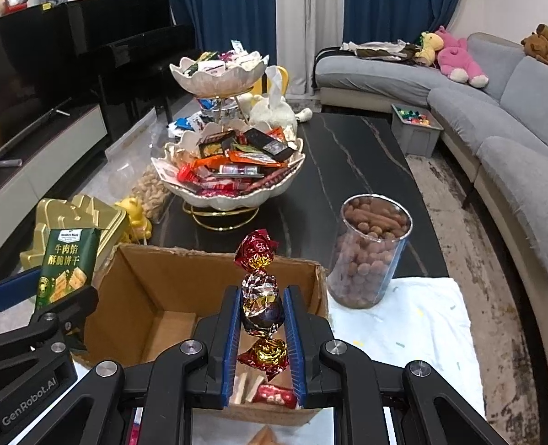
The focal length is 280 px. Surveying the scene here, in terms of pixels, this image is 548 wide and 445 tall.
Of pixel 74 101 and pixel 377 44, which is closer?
pixel 74 101

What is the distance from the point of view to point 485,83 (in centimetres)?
144.7

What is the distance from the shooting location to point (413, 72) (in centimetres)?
153.9

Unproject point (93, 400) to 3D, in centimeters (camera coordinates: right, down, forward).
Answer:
(-4.4, 4.4, 4.8)

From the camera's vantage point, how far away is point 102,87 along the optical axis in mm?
1336

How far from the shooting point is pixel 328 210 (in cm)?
57.6

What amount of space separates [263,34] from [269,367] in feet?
8.384

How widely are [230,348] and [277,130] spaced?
0.559m

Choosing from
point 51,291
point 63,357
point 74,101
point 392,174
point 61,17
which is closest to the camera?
point 63,357

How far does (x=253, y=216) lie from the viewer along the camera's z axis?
55.9 centimetres

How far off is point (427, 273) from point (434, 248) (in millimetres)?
73

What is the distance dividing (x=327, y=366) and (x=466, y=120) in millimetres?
1453

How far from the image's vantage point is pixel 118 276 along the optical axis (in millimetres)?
294

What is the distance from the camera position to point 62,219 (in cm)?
31.3

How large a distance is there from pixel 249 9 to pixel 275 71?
1853 millimetres

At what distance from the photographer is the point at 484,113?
1086mm

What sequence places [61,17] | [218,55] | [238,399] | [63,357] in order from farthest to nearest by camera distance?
[61,17] > [218,55] > [238,399] > [63,357]

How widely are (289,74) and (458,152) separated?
1.624 meters

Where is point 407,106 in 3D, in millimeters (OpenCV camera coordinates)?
(888, -754, 1597)

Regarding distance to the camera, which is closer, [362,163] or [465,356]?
[465,356]

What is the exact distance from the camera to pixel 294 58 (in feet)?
7.092

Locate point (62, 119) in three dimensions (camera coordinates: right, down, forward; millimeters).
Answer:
(-1242, -605, 1235)
